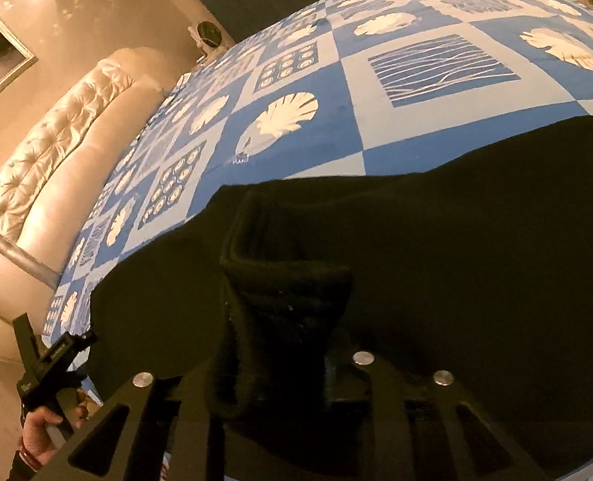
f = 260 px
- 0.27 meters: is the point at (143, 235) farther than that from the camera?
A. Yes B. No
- A. Yes
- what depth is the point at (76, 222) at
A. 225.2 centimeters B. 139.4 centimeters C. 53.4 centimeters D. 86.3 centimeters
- D. 86.3 centimeters
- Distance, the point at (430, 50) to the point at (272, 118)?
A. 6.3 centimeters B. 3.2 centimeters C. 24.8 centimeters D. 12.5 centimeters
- C. 24.8 centimeters
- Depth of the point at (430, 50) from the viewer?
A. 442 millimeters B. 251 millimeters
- B. 251 millimeters
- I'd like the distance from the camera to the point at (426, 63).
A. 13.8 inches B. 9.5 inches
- B. 9.5 inches
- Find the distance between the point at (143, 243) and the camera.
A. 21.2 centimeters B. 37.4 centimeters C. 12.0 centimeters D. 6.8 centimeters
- B. 37.4 centimeters
